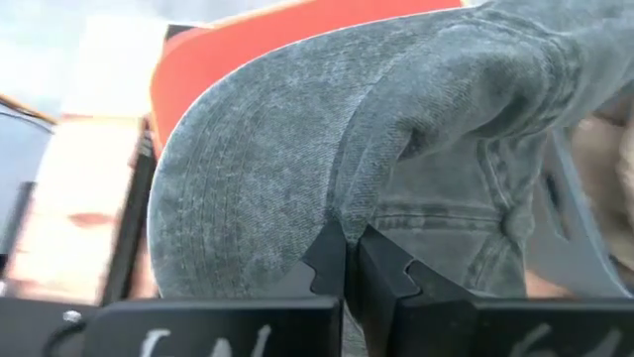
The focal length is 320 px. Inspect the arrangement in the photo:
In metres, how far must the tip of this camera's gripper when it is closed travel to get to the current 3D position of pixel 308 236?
0.014

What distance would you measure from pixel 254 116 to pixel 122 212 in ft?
0.925

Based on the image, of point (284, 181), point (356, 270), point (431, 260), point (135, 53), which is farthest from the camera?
point (135, 53)

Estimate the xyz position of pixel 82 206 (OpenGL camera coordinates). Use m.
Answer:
(-0.251, -0.027, -0.337)

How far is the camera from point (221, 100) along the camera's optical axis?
0.413 feet

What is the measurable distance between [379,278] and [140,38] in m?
0.452

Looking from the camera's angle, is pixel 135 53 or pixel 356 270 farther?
pixel 135 53

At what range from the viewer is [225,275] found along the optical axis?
0.120 m

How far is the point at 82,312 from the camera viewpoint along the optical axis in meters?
0.312

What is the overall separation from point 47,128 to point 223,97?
0.389 meters

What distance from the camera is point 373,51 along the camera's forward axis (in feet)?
0.403

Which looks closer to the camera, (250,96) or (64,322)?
(250,96)

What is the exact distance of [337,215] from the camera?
104 millimetres

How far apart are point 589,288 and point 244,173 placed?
0.910 ft

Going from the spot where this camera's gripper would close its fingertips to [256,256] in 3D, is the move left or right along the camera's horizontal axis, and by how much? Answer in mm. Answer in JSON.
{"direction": "left", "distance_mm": 34}

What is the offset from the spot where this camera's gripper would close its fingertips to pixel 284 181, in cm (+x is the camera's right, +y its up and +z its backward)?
(-2.3, 1.9, -0.9)

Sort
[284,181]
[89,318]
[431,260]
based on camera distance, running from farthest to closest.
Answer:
[89,318], [431,260], [284,181]

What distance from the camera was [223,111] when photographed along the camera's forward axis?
0.411 ft

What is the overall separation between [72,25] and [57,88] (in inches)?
3.79

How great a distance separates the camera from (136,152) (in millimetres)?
356

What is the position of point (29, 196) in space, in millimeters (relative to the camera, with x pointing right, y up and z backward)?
(-320, -17, -349)

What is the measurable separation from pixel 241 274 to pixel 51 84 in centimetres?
43.8

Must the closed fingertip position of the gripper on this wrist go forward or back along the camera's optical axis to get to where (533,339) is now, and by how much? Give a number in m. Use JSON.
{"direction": "back", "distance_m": 0.074}

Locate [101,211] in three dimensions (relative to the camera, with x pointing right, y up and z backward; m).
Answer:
(-0.230, -0.032, -0.336)

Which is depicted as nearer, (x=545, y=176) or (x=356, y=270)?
(x=356, y=270)

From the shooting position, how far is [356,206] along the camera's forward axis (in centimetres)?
9.9

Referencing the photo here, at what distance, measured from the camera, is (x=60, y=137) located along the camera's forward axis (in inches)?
14.25
